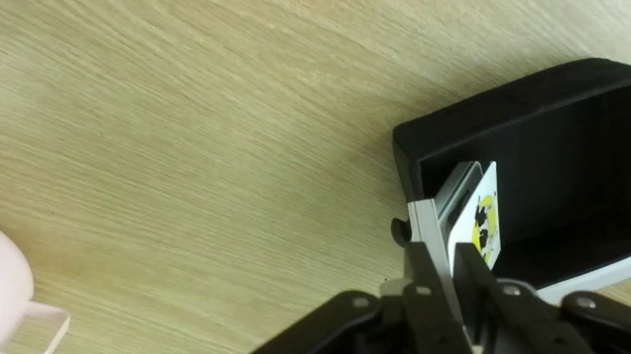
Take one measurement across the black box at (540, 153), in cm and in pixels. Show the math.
Physical size ~ 15.6 cm
Edges: (514, 81), (583, 274)
Size in pixels = sqrt((583 - 514)**2 + (274 - 81)**2) = 205 px
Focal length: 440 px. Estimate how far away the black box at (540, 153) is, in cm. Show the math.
Distance from the camera = focal length * physical size / size in pixels = 440 * 15.6 / 205 = 33.5 cm
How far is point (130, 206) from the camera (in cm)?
33.4
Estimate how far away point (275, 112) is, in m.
0.317
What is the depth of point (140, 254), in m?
0.354
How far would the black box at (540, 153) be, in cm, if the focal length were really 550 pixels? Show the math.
Distance from the camera = focal length * physical size / size in pixels = 550 * 15.6 / 205 = 41.9 cm
